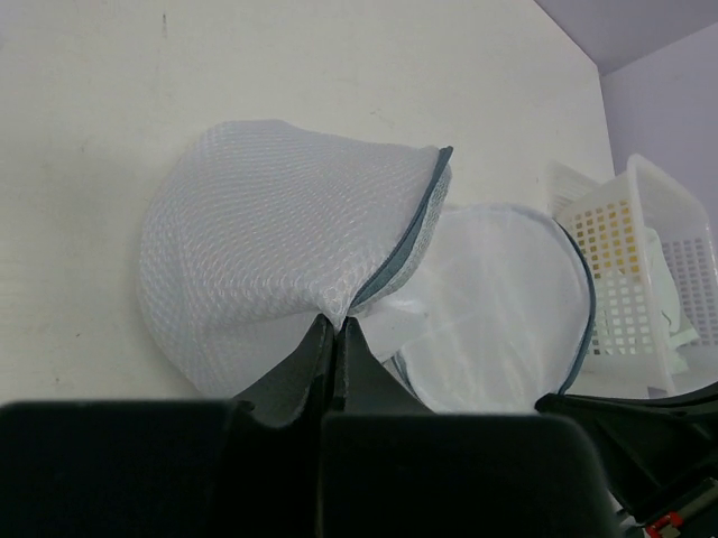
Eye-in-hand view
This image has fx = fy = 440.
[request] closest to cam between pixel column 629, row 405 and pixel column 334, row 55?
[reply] Pixel column 629, row 405
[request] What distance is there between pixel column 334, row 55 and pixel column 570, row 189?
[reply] Roughly 40.6 cm
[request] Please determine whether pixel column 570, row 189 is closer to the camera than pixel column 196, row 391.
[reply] No
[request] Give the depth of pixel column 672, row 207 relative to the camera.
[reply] Roughly 61.1 cm
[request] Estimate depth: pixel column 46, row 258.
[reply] Roughly 19.5 cm
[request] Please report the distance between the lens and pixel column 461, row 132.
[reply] Roughly 44.0 cm
